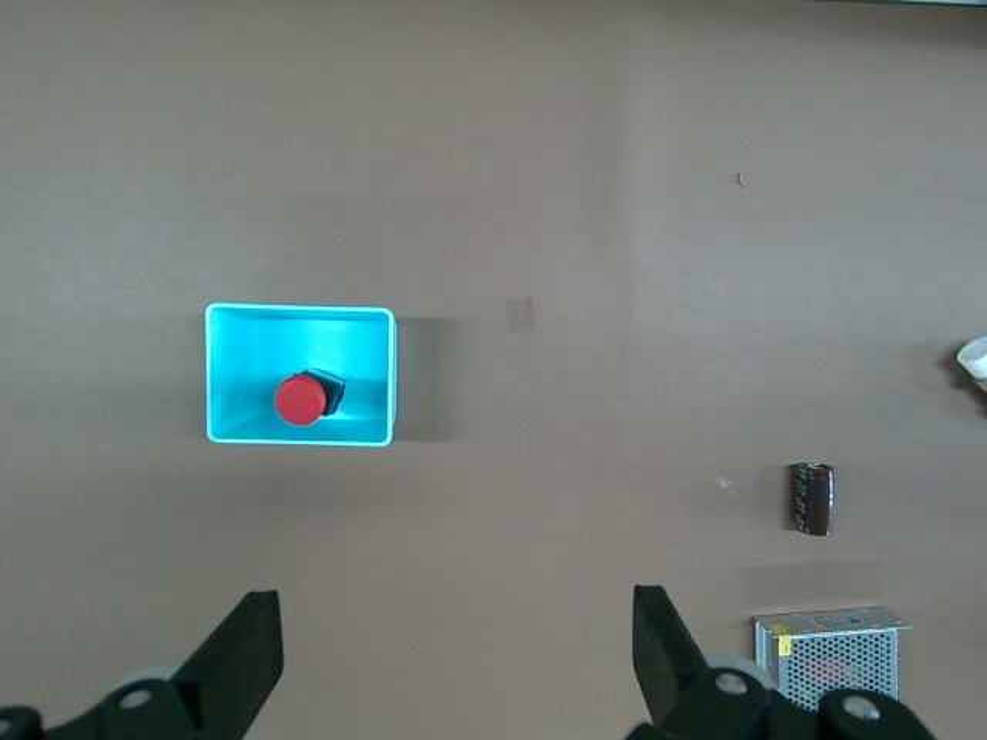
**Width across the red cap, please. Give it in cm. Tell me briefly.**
Width-wise, the red cap comes in at 3.9 centimetres.

